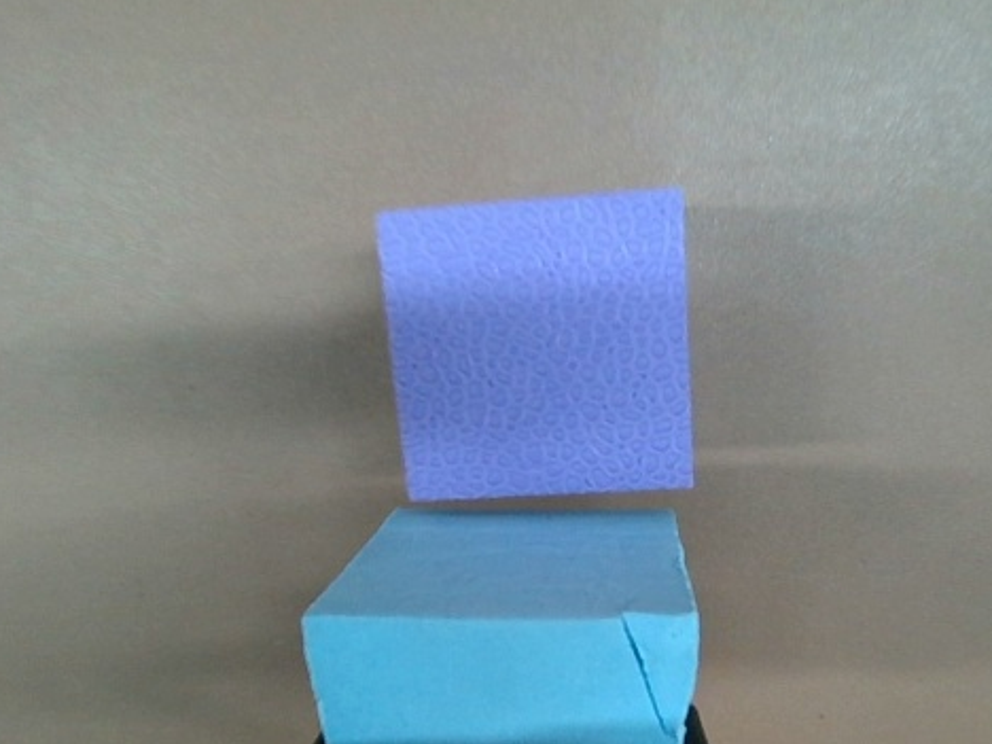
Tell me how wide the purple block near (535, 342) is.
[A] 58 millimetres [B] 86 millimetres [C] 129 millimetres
[A] 58 millimetres
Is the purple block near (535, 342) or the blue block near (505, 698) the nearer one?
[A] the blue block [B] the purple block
[A] the blue block
